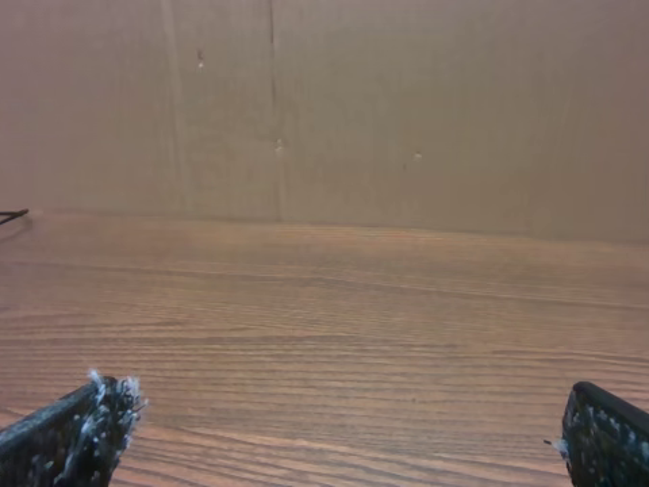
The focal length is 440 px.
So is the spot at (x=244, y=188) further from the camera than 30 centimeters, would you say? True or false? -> true
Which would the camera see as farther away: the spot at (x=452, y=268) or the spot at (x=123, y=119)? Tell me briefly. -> Farther: the spot at (x=123, y=119)
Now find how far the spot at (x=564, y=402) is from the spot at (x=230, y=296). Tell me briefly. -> The distance is about 33.1 centimeters.
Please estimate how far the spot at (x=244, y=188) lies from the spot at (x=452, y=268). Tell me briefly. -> Around 32.1 centimeters.
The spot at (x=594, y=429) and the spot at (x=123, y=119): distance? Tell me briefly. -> 68.6 centimeters or so.
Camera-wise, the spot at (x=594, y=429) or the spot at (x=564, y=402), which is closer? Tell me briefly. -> Going with the spot at (x=594, y=429).
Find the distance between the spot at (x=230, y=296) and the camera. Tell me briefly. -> It's roughly 48.0 centimeters from the lens.
